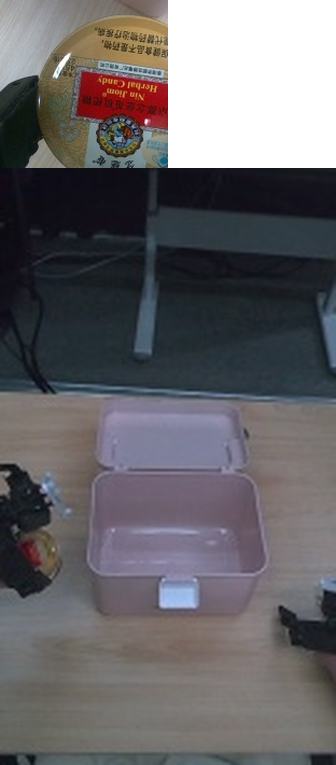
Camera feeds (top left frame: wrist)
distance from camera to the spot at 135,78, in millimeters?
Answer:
Depth: 84 millimeters.
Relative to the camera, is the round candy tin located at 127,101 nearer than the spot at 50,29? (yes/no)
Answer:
yes
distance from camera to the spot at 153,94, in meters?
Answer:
0.084 meters, roughly.
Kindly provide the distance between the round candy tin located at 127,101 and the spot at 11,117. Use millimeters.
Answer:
40 millimeters or so.
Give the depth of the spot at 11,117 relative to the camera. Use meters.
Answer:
Estimated at 0.073 meters.
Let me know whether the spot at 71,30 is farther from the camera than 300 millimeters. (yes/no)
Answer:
no
